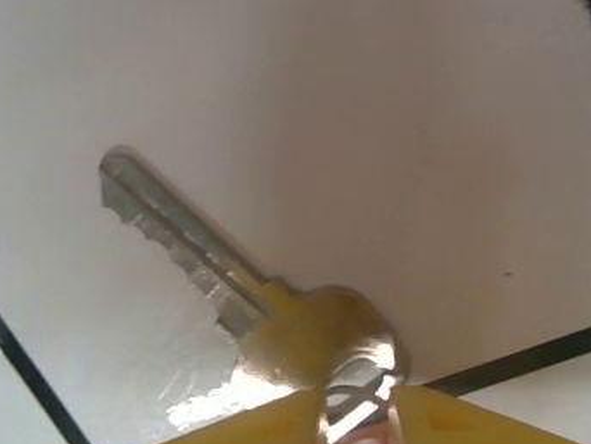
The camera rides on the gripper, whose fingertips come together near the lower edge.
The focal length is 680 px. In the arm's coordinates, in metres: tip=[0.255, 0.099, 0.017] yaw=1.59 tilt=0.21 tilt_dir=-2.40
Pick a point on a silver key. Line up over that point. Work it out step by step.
Silver key: pixel (223, 260)
Where the gripper would land: (365, 386)
Gap right in the picture: about -0.021 m
Gap up in the picture: about 0.019 m
Picture right, in the arm's axes = (cos(yaw), sin(yaw)) = (cos(1.59), sin(1.59)) = (-0.019, 1.000)
Picture up, in the arm's axes = (-sin(yaw), cos(yaw)) = (-1.000, -0.019)
Move = gap right * picture right + gap up * picture up = -0.021 * (-0.019, 1.000) + 0.019 * (-1.000, -0.019) = (-0.019, -0.021) m
Goal = tip + move = (0.255, 0.099) + (-0.019, -0.021) = (0.236, 0.078) m
Length of the move = sqrt((-0.019)^2 + (-0.021)^2) = 0.028 m
Lined up before the move (within 0.02 m)? 0.028 >= 0.02, so no
